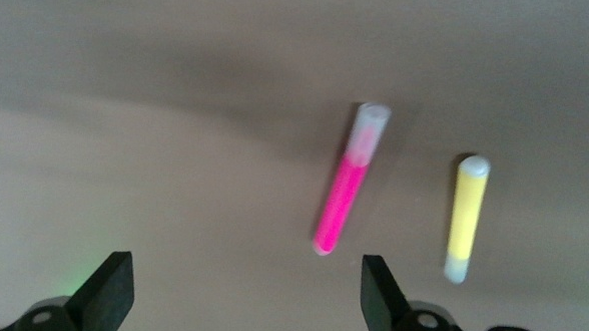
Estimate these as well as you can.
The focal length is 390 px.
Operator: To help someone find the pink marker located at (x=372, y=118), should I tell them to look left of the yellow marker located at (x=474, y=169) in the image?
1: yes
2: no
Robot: 1
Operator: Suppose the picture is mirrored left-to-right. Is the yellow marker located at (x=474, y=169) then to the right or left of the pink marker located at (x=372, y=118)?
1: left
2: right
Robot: 1
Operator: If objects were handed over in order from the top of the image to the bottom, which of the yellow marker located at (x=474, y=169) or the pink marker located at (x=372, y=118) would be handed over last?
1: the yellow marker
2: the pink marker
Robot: 1
